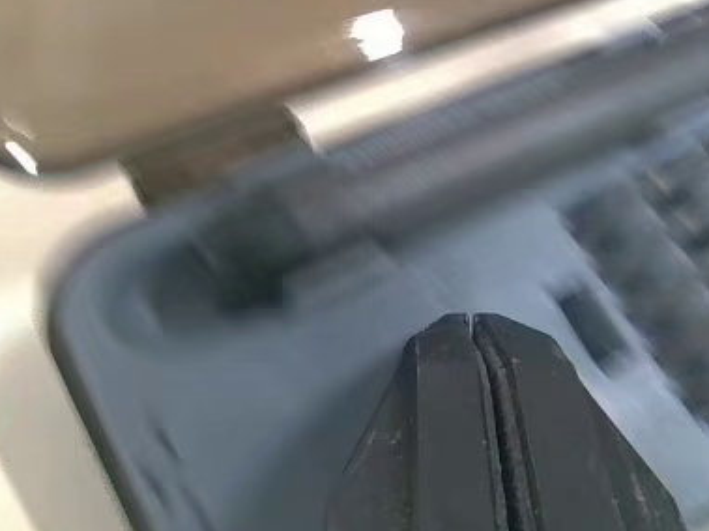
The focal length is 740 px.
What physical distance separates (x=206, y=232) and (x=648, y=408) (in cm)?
7.0

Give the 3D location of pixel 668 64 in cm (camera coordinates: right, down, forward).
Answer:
(5.9, -3.8, 13.6)

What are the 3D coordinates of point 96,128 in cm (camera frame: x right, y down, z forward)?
(-3.8, -2.0, 11.2)

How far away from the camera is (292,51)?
121 millimetres

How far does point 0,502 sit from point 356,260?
0.06 meters

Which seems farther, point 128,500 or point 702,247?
point 702,247

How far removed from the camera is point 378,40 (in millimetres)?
126

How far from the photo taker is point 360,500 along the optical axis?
0.06m

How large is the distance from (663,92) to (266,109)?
0.240ft

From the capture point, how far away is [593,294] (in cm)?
11.6

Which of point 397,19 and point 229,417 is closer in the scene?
point 229,417

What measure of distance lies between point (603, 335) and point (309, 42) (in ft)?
0.22

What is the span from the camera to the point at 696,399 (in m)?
0.10

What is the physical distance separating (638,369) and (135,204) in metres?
0.08

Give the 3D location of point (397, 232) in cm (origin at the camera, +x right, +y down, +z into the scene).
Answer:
(0.7, -0.5, 11.4)

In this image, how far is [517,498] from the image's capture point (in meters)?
0.06

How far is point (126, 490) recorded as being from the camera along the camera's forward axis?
92 mm

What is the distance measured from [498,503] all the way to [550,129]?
0.08 metres

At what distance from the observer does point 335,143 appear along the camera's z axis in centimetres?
11.8

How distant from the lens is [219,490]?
0.09 metres
